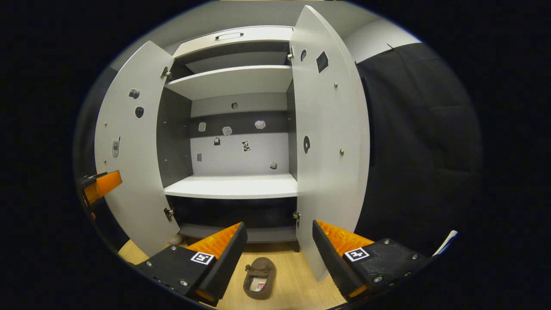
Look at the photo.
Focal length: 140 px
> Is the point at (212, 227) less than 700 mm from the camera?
yes
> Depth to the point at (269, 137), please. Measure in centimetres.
67.5
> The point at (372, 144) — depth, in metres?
0.794
